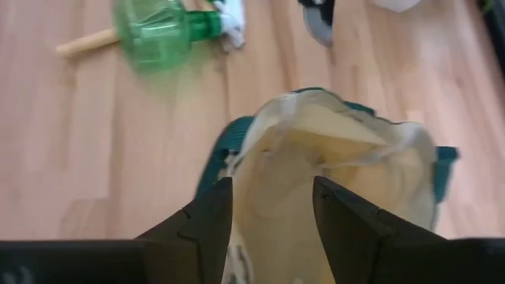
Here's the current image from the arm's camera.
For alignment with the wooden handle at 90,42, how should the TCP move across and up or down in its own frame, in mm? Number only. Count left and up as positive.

(205, 62)

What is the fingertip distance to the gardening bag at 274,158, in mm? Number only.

184

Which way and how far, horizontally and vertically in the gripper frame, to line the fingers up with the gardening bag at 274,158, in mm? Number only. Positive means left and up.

(-15, -63)

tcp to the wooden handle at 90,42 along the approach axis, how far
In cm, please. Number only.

23.3

